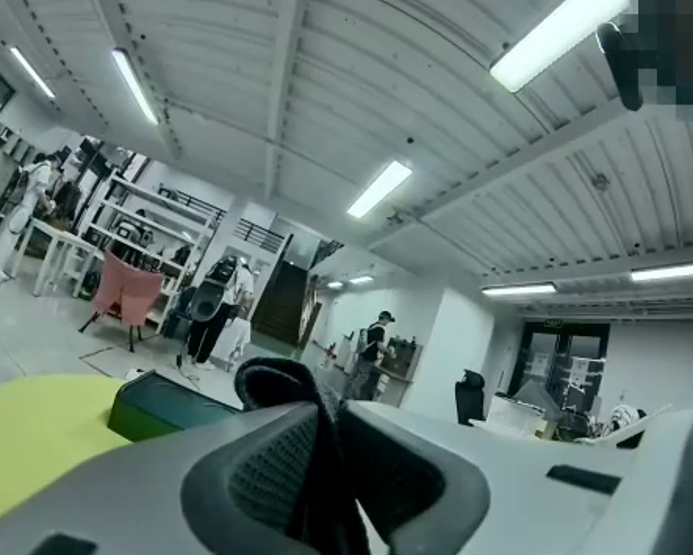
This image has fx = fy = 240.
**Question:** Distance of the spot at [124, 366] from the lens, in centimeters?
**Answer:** ~148.4 centimeters

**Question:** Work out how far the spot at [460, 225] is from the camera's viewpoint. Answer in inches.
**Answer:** ~122.0 inches

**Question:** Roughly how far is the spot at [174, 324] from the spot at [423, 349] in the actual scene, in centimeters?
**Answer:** ~385.1 centimeters

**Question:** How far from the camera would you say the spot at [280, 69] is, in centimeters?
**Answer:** ~153.2 centimeters

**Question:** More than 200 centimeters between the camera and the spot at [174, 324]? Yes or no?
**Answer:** yes

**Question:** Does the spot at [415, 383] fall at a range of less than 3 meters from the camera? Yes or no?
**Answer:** no

